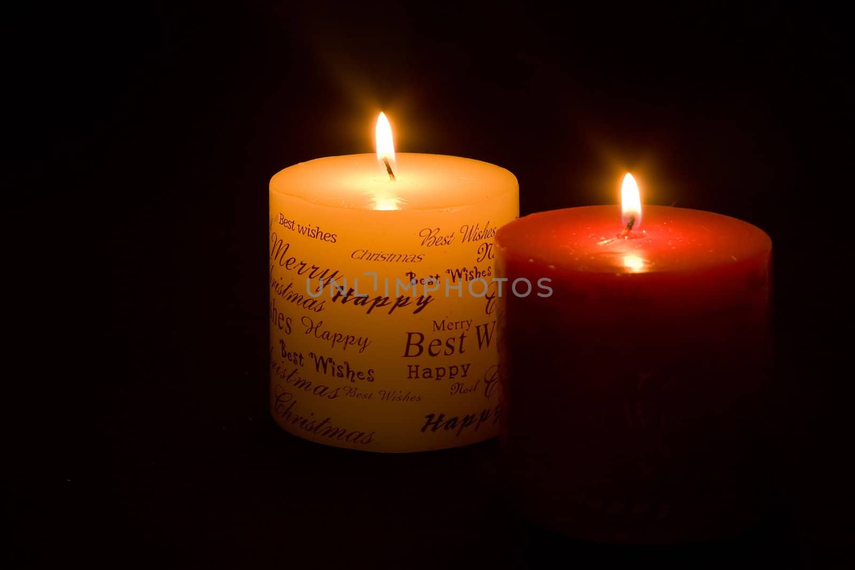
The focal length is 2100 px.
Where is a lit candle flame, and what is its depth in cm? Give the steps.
Position in the image: (385, 145)
Edge pixels: (380, 112), (390, 177)
Apparent span = sqrt((390 - 380)^2 + (177 - 112)^2) = 66 px
Physical span ≈ 2.0 cm
Depth = focal length * physical span / apparent span = 2100 * 2.0 / 66 = 63.6 cm
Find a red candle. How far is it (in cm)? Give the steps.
Position in the image: (634, 370)
Edge pixels: (628, 175), (639, 542)
Apparent span = sqrt((639 - 628)^2 + (542 - 175)^2) = 367 px
Physical span ≈ 9.6 cm
Depth = focal length * physical span / apparent span = 2100 * 9.6 / 367 = 54.9 cm
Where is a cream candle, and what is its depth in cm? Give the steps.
Position in the image: (385, 297)
Edge pixels: (380, 449), (382, 118)
Apparent span = sqrt((382 - 380)^2 + (449 - 118)^2) = 331 px
Physical span ≈ 9.6 cm
Depth = focal length * physical span / apparent span = 2100 * 9.6 / 331 = 60.9 cm
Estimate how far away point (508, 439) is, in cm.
56.9
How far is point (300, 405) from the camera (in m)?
0.620
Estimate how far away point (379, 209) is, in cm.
59.6
